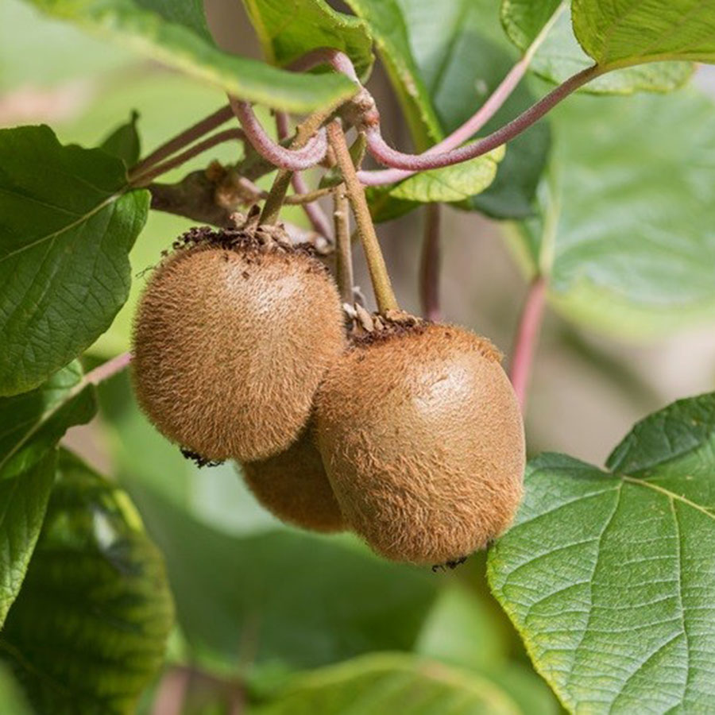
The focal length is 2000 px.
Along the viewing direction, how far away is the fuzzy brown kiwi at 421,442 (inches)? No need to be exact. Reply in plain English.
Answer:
The distance from the camera to the fuzzy brown kiwi at 421,442 is 19 in.
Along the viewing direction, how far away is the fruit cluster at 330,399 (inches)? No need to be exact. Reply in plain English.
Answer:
The distance from the camera to the fruit cluster at 330,399 is 20 in.
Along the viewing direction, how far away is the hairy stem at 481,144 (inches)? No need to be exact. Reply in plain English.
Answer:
The distance from the camera to the hairy stem at 481,144 is 21 in.
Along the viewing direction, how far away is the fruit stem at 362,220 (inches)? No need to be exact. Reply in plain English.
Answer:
The distance from the camera to the fruit stem at 362,220 is 20 in.
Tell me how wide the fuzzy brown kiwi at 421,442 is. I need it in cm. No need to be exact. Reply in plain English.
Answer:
In reality, the fuzzy brown kiwi at 421,442 is 5 cm wide.
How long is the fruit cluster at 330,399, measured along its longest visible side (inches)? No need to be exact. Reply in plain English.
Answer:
Physically, the fruit cluster at 330,399 is about 4 in in length.
